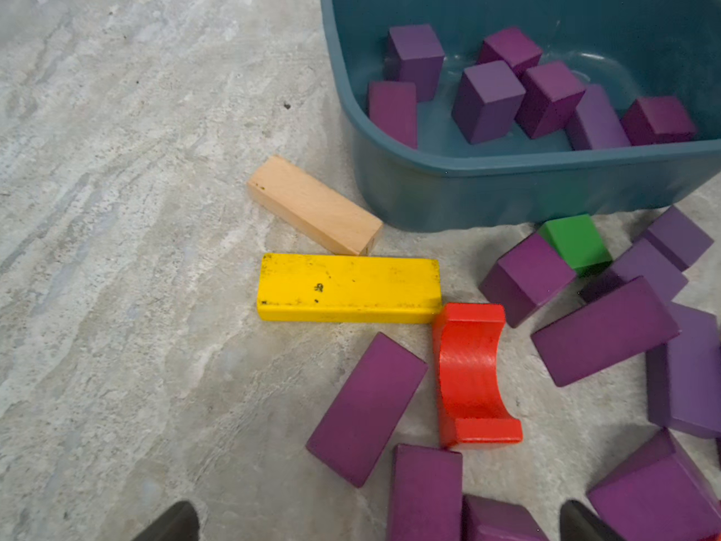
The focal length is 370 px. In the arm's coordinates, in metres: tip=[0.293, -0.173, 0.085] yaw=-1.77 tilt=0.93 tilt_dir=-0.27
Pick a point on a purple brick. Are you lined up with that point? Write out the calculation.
Purple brick: at (356, 427)
Spot straight below the gripper: (365, 508)
Error right in the picture: about -0.005 m
Error up in the picture: about 0.029 m
Picture right, in the arm's axes = (cos(yaw), sin(yaw)) = (cos(-1.77), sin(-1.77)) = (-0.198, -0.980)
Picture up, in the arm's axes = (-sin(yaw), cos(yaw)) = (0.980, -0.198)
Move = error right * picture right + error up * picture up = -0.005 * (-0.198, -0.980) + 0.029 * (0.980, -0.198) = (0.029, -0.001) m
Target = tip + move = (0.293, -0.173) + (0.029, -0.001) = (0.322, -0.174) m
Distance to move = sqrt(0.029^2 + (-0.001)^2) = 0.029 m
Lined up (within 0.02 m)? 0.029 >= 0.02, so no
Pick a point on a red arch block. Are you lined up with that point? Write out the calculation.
Red arch block: at (478, 423)
Spot straight below the gripper: (365, 508)
Error right in the picture: about 0.044 m
Error up in the picture: about 0.028 m
Picture right, in the arm's axes = (cos(yaw), sin(yaw)) = (cos(-1.77), sin(-1.77)) = (-0.198, -0.980)
Picture up, in the arm's axes = (-sin(yaw), cos(yaw)) = (0.980, -0.198)
Move = error right * picture right + error up * picture up = 0.044 * (-0.198, -0.980) + 0.028 * (0.980, -0.198) = (0.019, -0.049) m
Target = tip + move = (0.293, -0.173) + (0.019, -0.049) = (0.312, -0.222) m
Distance to move = sqrt(0.019^2 + (-0.049)^2) = 0.053 m
Lined up (within 0.02 m)? 0.053 >= 0.02, so no
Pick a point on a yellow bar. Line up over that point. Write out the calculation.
Yellow bar: at (315, 288)
Spot straight below the gripper: (365, 508)
Error right in the picture: about -0.026 m
Error up in the picture: about 0.089 m
Picture right, in the arm's axes = (cos(yaw), sin(yaw)) = (cos(-1.77), sin(-1.77)) = (-0.198, -0.980)
Picture up, in the arm's axes = (-sin(yaw), cos(yaw)) = (0.980, -0.198)
Move = error right * picture right + error up * picture up = -0.026 * (-0.198, -0.980) + 0.089 * (0.980, -0.198) = (0.092, 0.008) m
Target = tip + move = (0.293, -0.173) + (0.092, 0.008) = (0.385, -0.165) m
Distance to move = sqrt(0.092^2 + 0.008^2) = 0.092 m
Already lined up (within 0.02 m)? 0.092 >= 0.02, so no
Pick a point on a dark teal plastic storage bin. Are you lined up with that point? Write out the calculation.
Dark teal plastic storage bin: at (638, 23)
Spot straight below the gripper: (365, 508)
Error right in the picture: about 0.186 m
Error up in the picture: about 0.279 m
Picture right, in the arm's axes = (cos(yaw), sin(yaw)) = (cos(-1.77), sin(-1.77)) = (-0.198, -0.980)
Picture up, in the arm's axes = (-sin(yaw), cos(yaw)) = (0.980, -0.198)
Move = error right * picture right + error up * picture up = 0.186 * (-0.198, -0.980) + 0.279 * (0.980, -0.198) = (0.237, -0.238) m
Target = tip + move = (0.293, -0.173) + (0.237, -0.238) = (0.530, -0.411) m
Distance to move = sqrt(0.237^2 + (-0.238)^2) = 0.336 m
Lined up (within 0.02 m)? 0.336 >= 0.02, so no
